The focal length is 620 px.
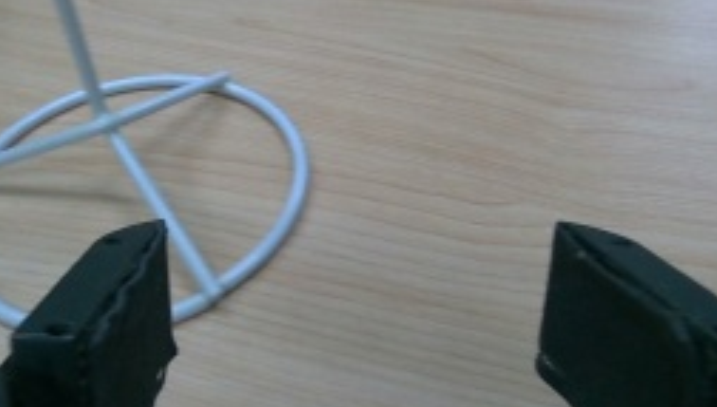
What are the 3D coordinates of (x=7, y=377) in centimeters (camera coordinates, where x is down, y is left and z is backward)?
(1.9, 3.8, -6.2)

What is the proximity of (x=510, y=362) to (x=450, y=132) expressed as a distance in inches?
4.10

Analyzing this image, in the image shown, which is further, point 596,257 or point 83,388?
point 596,257

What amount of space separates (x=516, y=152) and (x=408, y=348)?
0.098 metres

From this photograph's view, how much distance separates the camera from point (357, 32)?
30.7cm

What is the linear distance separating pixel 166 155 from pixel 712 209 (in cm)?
20.2

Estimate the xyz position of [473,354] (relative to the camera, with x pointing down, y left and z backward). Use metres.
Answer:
(0.045, -0.034, -0.185)

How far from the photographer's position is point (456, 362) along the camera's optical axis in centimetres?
18.3

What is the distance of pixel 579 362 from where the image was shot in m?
0.093

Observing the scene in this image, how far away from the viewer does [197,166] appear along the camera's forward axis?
0.241 metres

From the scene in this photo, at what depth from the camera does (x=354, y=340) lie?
0.188 metres

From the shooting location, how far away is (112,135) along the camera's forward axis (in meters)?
0.214

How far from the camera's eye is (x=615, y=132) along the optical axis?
10.01 inches

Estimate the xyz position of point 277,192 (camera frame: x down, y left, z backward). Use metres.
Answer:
(-0.004, 0.031, -0.231)

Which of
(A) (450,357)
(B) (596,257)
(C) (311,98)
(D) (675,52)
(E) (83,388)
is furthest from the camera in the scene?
(D) (675,52)

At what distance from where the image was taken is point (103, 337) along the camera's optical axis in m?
0.067

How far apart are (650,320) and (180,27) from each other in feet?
0.940

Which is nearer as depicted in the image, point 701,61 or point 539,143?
point 539,143

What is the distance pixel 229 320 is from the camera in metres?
0.192

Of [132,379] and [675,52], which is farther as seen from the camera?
[675,52]

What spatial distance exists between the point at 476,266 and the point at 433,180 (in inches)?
1.63

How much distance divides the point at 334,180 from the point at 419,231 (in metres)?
0.039

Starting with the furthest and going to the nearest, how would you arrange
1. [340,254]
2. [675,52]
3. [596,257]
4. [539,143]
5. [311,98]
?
[675,52] → [311,98] → [539,143] → [340,254] → [596,257]
